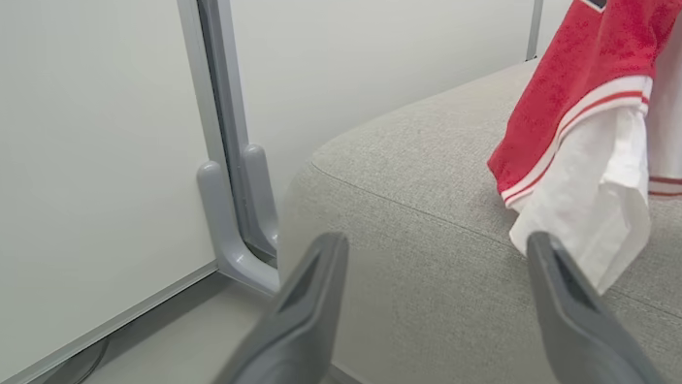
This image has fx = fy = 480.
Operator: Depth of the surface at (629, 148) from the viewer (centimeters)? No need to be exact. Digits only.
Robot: 22
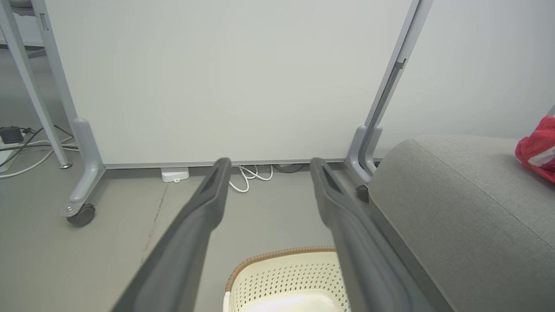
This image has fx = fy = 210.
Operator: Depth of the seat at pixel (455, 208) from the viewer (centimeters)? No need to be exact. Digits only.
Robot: 42
